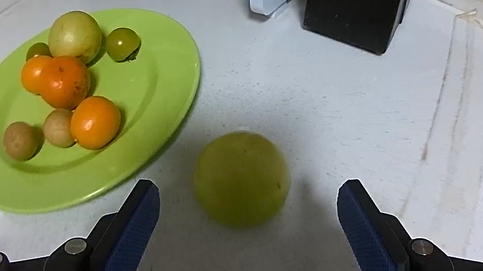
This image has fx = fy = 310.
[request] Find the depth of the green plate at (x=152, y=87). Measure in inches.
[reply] Roughly 8.7 in.
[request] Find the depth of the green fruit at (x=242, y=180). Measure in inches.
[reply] Roughly 5.3 in.
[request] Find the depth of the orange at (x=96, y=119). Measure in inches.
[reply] Roughly 6.9 in.
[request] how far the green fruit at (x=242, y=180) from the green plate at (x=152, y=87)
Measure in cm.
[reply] Roughly 11.9 cm.
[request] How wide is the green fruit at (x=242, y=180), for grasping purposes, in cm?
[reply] Roughly 4.6 cm.
